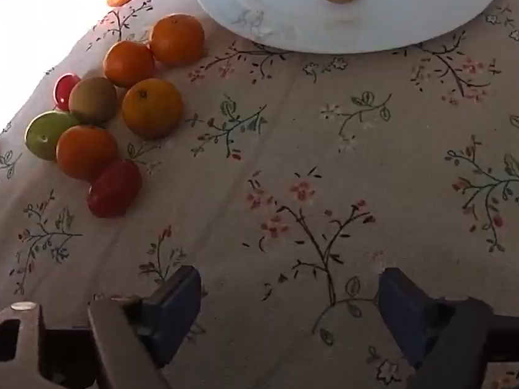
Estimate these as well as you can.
**Question:** Would a small pan to the right move the red tomato seen at (116, 186) closer to the edge of the picture?
**Answer:** yes

**Question:** Suppose you trimmed away the right half of the picture. Would most of the red tomato seen at (116, 186) remain?
**Answer:** yes

